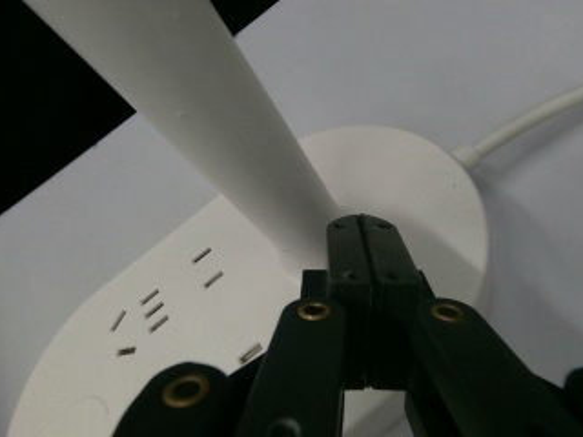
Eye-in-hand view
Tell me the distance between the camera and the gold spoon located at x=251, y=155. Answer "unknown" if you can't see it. unknown
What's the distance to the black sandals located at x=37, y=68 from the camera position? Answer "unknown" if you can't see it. unknown
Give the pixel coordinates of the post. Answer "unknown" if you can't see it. x=208, y=119
